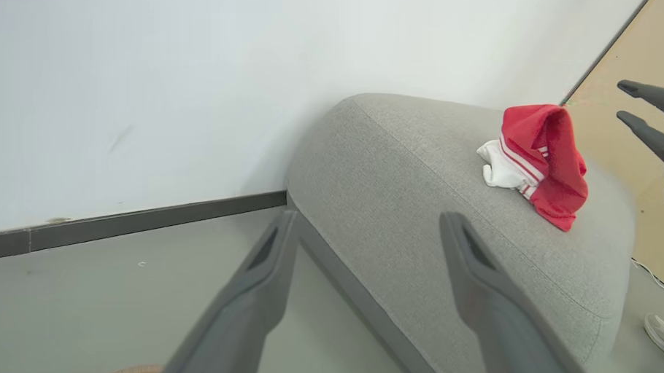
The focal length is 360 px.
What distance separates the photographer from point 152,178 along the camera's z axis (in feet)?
1.84

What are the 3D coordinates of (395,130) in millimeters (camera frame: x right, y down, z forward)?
(96, -84, 533)

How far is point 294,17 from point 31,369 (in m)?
0.52

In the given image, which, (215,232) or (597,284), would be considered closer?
(597,284)

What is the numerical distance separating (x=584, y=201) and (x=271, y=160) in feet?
1.69

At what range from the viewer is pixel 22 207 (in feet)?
1.56

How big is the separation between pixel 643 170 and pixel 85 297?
194.7cm

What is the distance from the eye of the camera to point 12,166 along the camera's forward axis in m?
0.43

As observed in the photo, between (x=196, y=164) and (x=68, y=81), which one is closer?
(x=68, y=81)

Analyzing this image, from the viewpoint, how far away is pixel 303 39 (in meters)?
0.53

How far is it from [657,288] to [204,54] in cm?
186.8

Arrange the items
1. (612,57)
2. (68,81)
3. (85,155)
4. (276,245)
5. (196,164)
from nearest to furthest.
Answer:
(276,245) < (68,81) < (85,155) < (196,164) < (612,57)

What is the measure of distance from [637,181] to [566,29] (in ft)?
2.84

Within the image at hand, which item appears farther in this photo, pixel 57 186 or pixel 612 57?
pixel 612 57

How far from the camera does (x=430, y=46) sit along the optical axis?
2.328ft

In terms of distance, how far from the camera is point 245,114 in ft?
1.87

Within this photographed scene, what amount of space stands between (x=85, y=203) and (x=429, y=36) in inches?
25.03

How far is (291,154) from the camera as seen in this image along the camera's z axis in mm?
708

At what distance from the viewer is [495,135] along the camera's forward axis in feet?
2.07

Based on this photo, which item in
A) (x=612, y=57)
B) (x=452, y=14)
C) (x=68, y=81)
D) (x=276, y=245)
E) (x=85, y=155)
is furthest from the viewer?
(x=612, y=57)

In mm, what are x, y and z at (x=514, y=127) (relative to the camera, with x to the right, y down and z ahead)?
(251, -81, 469)

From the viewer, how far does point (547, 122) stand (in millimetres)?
435

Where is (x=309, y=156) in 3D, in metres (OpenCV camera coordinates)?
(-0.037, -0.050, 0.625)
